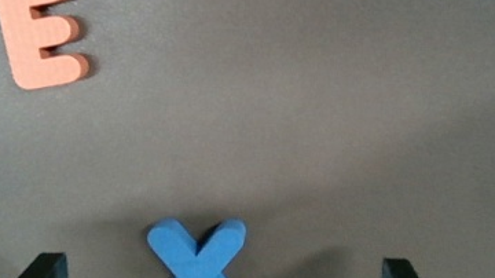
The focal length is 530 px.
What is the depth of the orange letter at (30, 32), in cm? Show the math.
Physical size ≈ 2.1 cm
Edge pixels: (4, 38), (77, 24)
Size in the image = √((77 − 4)² + (38 − 24)²) = 74 px
Depth = focal length × physical size / size in the image = 530 × 2.1 / 74 = 15.0 cm
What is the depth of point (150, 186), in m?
0.166
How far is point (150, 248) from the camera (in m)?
0.169
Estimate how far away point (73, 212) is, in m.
0.167
